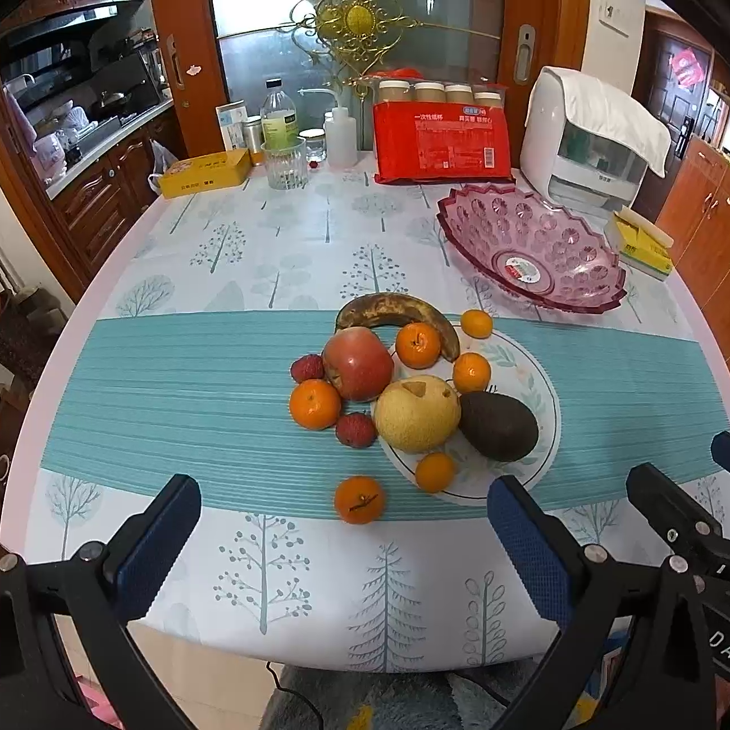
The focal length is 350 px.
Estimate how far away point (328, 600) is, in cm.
23.8
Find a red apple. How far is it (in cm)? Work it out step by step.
Position in the image: (359, 366)
Opposite edges: (332, 383), (382, 344)
Apparent size = sqrt((382 - 332)**2 + (383 - 344)**2) = 63 px
Actual size ~ 5.5 cm
Distance from the camera = focal length * actual size / apparent size = 350 * 5.5 / 63 = 30.6 cm
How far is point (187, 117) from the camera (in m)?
0.59
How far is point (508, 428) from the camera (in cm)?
26.1
